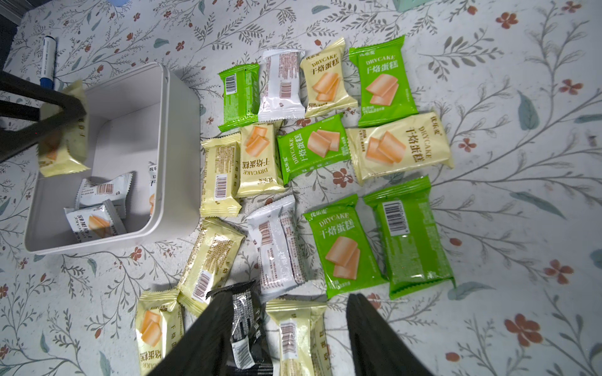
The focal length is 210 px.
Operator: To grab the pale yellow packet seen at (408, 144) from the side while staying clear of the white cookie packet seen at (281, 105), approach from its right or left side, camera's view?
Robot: Right.
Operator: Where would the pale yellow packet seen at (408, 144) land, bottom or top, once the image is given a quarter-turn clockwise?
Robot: Bottom.
